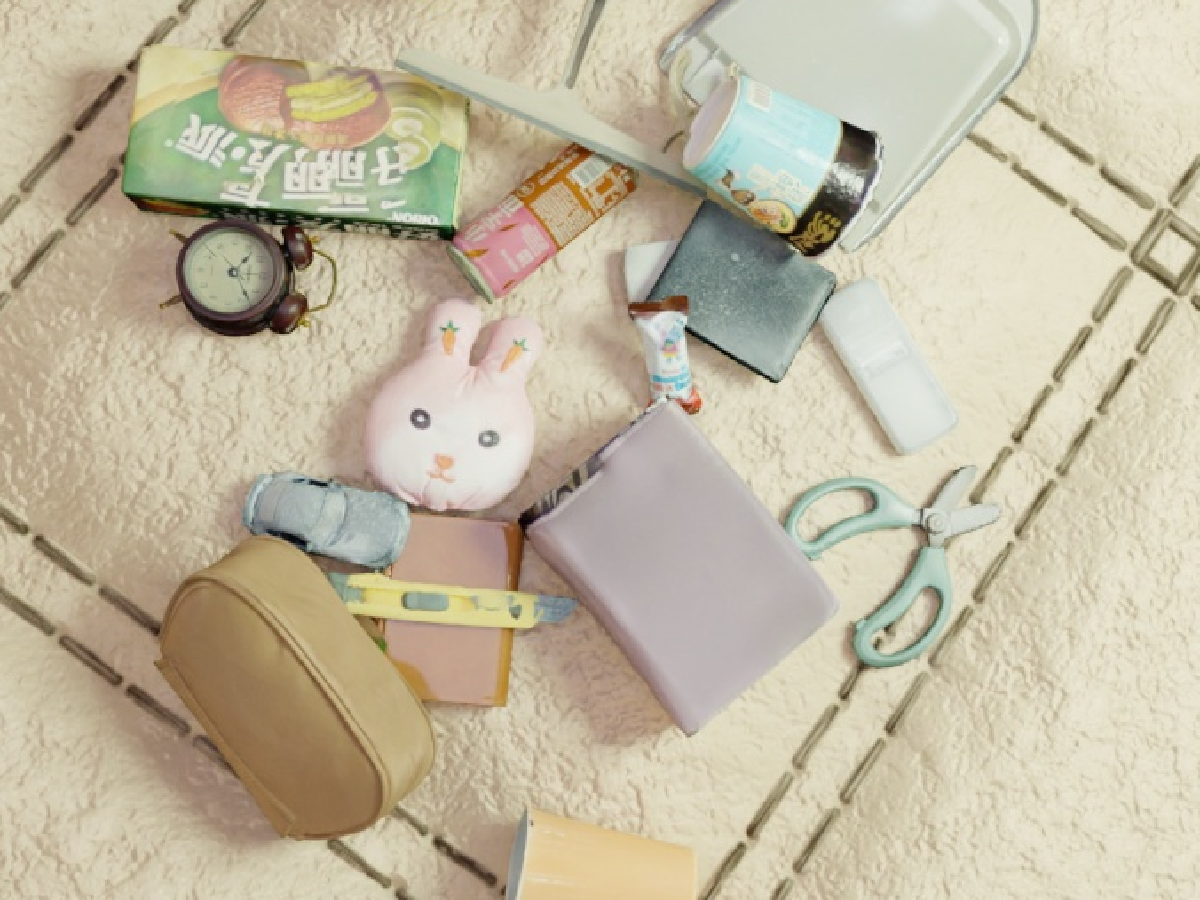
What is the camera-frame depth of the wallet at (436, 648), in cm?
116.1
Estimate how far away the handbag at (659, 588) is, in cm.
115.5
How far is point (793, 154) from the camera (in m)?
1.13
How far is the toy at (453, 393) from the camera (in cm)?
118.3
